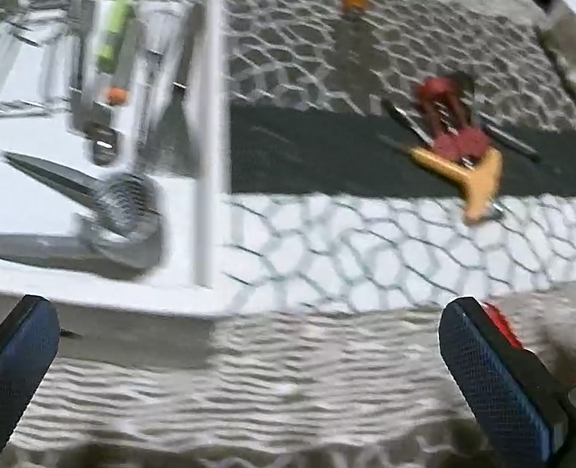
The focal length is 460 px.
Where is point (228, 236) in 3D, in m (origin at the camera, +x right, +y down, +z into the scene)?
(-0.042, 0.002, 0.326)

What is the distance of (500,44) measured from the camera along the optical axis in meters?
0.546

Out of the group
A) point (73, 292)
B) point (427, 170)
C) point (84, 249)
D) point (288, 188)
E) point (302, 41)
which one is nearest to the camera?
point (73, 292)

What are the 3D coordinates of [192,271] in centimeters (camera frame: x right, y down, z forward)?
(-6.5, 2.6, 30.7)

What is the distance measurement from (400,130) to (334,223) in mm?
132

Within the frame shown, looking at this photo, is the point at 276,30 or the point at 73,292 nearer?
the point at 73,292

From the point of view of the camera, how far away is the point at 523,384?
8.0cm

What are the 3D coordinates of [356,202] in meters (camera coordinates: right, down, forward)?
(0.055, -0.024, 0.364)

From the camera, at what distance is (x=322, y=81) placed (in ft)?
1.413

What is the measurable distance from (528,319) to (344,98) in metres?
0.265

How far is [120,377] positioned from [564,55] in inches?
26.22

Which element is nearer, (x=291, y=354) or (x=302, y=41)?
(x=291, y=354)

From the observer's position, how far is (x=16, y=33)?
1.263ft

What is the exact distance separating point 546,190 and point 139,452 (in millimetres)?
429

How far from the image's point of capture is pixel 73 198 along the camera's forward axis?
0.306 m

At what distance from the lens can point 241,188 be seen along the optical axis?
34.9cm

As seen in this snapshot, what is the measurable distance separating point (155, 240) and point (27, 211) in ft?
0.369

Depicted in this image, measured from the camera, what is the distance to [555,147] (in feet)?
1.494

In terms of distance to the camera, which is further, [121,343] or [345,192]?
[345,192]

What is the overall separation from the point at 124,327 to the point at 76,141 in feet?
0.650

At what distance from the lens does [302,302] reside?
1.023 feet

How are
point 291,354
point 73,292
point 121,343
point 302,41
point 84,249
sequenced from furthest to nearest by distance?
point 302,41 > point 291,354 > point 84,249 > point 121,343 > point 73,292

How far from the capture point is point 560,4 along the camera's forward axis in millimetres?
534
